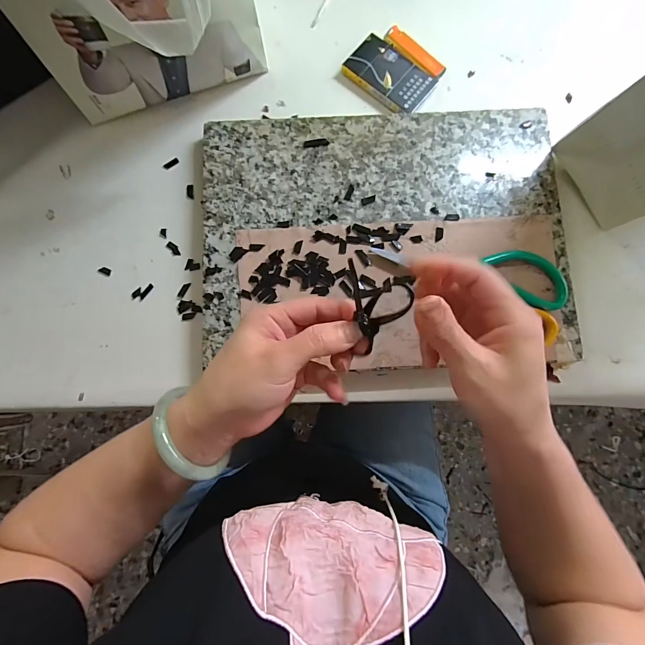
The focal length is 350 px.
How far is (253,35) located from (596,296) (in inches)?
18.09

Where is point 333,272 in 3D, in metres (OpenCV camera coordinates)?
(0.012, -0.051, 0.360)

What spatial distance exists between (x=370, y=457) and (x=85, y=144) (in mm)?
501

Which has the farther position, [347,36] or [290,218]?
[347,36]

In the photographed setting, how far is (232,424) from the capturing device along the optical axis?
0.23 m

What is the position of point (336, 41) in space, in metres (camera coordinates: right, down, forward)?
(0.017, -0.336, 0.421)

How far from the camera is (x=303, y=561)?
20.2 centimetres

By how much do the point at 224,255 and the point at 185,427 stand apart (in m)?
0.19

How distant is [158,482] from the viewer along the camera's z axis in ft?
0.81

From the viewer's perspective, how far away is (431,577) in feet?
0.66

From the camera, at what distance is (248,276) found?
14.21 inches

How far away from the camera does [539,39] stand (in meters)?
0.42

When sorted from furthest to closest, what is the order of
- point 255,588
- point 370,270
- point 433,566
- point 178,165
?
point 178,165 > point 370,270 > point 433,566 > point 255,588

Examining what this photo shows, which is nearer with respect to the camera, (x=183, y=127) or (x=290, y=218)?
(x=290, y=218)

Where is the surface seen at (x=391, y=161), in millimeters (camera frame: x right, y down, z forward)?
(74, -174, 380)

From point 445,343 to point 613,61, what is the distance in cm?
44.7

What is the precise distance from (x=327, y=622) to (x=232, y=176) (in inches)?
14.98

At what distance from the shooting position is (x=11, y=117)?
0.40 metres

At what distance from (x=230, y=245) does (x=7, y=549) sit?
0.29 m

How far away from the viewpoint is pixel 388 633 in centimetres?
17.7

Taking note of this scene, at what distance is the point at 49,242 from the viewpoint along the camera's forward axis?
387 mm

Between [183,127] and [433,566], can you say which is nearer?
[433,566]

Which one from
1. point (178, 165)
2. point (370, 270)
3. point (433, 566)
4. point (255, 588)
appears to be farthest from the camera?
point (178, 165)
